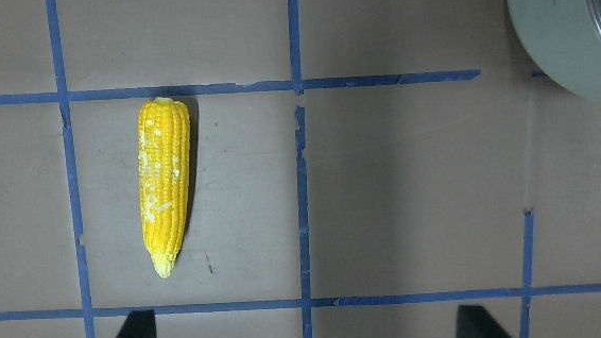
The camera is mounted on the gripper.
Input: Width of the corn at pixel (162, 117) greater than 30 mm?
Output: yep
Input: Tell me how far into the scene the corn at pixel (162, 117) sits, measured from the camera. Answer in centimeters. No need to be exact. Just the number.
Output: 46
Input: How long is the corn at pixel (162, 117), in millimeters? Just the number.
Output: 184
